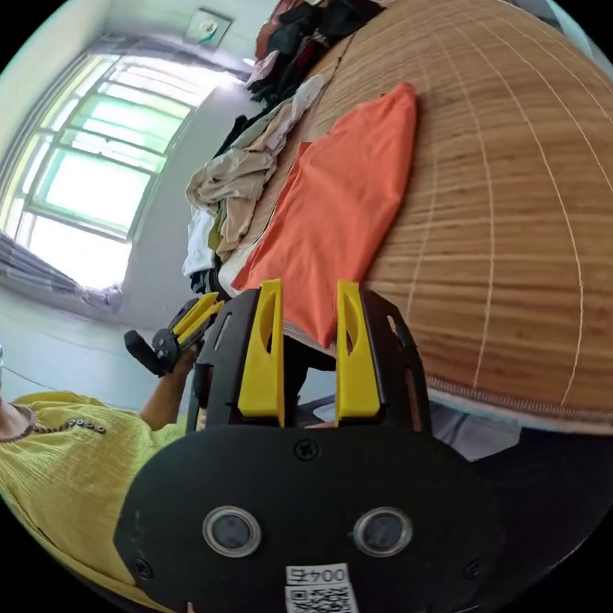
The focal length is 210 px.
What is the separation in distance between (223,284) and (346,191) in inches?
19.52

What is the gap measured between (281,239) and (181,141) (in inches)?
78.58

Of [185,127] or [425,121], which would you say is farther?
[185,127]

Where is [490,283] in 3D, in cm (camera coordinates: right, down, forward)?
(12.3, -1.3, 10.7)

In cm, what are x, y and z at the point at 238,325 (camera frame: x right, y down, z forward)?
(-3.0, 0.8, 8.8)

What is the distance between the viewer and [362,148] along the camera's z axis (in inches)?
10.31

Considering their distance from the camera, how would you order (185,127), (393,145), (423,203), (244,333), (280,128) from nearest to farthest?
(244,333) < (423,203) < (393,145) < (280,128) < (185,127)

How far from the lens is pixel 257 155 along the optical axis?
1.802 ft

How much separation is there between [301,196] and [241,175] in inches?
14.93

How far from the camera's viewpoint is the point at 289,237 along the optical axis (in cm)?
33.5

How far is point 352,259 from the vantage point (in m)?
0.214

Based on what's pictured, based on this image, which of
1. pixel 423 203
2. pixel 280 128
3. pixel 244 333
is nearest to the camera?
pixel 244 333

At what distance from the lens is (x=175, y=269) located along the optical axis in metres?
1.572

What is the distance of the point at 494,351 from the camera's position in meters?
0.098

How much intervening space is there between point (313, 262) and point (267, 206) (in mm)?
366

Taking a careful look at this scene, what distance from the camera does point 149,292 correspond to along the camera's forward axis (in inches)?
58.46

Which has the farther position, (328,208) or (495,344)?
(328,208)

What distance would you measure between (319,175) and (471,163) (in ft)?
0.847

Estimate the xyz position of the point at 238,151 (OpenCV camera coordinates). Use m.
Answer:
(-0.228, -0.499, 0.546)

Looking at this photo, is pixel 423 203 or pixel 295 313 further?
pixel 295 313

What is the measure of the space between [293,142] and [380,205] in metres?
0.518

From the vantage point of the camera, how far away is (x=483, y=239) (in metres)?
0.118

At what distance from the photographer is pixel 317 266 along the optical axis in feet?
0.834
